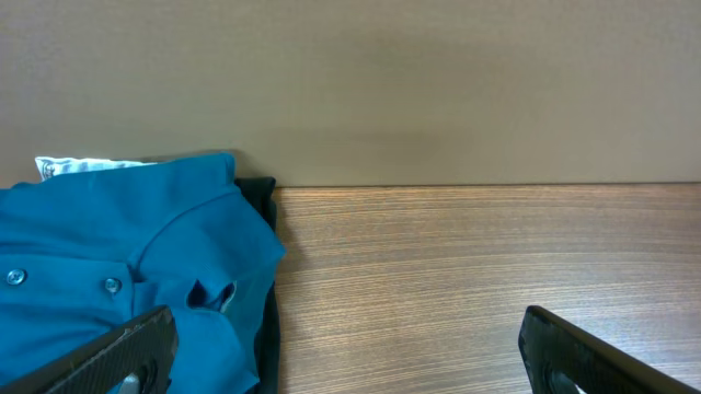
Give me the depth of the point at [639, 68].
276 millimetres
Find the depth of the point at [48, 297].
251 millimetres
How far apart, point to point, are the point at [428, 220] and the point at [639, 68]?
252 millimetres
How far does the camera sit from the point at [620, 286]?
441 millimetres
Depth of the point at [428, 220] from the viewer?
450 millimetres
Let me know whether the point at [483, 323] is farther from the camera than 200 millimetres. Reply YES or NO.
YES
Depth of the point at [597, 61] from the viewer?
266 millimetres
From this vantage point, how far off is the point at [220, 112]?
297 millimetres
